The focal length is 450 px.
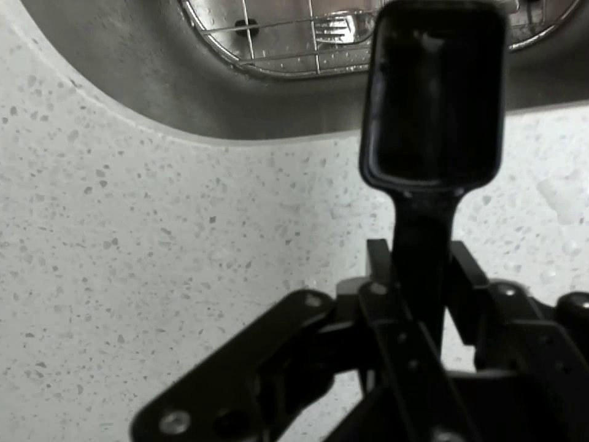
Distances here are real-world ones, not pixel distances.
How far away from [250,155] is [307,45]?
0.23 m

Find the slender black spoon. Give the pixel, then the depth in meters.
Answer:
[431,147], 0.131 meters

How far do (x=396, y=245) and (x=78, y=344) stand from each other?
0.17m

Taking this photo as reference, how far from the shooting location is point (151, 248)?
214 mm

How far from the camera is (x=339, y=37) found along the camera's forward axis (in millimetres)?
391

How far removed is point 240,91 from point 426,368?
33.9 centimetres

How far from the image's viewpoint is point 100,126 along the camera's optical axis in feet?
0.64

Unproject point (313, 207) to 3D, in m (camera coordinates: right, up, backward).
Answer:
(0.009, 0.006, -0.206)

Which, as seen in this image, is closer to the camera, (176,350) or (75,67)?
(75,67)

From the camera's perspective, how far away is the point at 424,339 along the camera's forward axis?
96 mm

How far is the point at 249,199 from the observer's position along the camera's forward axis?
0.20m

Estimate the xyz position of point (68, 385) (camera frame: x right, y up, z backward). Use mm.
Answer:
(-114, -84, -239)

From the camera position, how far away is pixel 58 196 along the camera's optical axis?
206 millimetres

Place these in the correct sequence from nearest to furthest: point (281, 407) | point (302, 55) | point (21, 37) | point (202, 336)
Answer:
point (281, 407) < point (21, 37) < point (202, 336) < point (302, 55)

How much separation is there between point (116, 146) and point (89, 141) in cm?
1.1

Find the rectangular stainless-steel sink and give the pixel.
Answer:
(145, 86)

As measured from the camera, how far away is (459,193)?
13.7 centimetres

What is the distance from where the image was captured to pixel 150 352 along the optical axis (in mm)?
233

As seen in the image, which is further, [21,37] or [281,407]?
[21,37]
